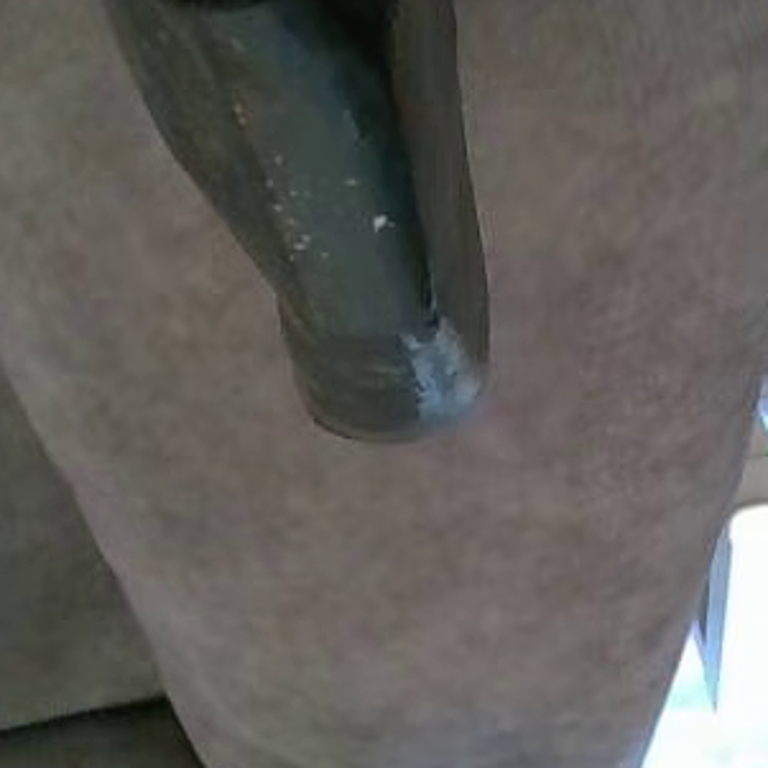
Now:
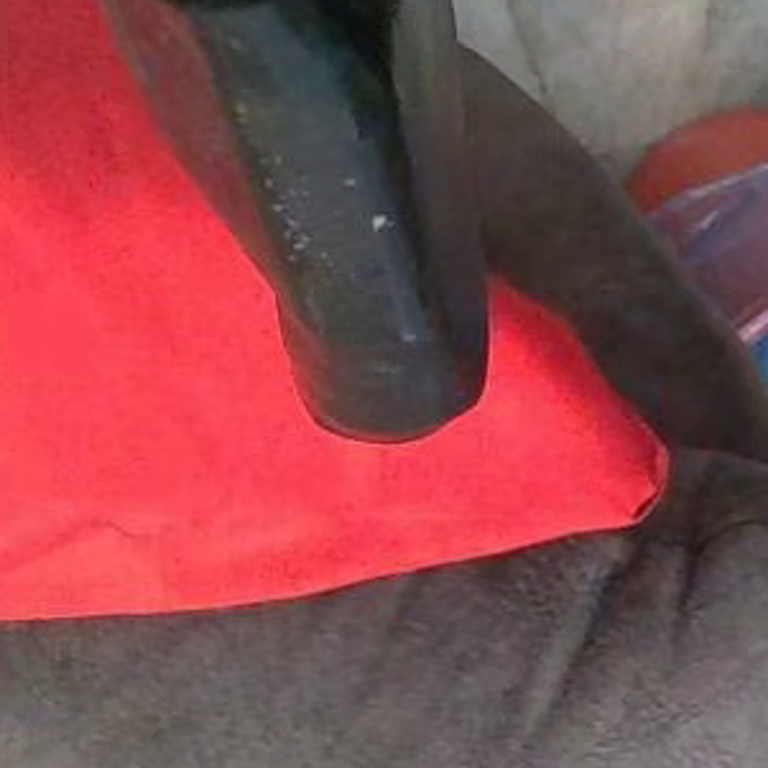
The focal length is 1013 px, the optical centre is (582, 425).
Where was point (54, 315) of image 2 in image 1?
out of view
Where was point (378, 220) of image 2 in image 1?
on the gripper
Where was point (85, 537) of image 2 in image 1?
out of view
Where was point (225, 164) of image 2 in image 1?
on the gripper
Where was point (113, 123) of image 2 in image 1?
out of view
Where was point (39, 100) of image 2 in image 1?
out of view
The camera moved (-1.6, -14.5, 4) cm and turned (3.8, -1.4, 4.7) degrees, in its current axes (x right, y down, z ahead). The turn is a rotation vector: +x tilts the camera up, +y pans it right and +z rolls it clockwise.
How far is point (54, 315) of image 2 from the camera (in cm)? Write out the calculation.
Same point in image 1: out of view, so can't triangulate
Depth ≈ 16.0 cm
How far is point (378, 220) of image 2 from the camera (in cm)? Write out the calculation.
Same point in image 1: it moves with the camera, so can't triangulate
Depth ≈ 6.2 cm
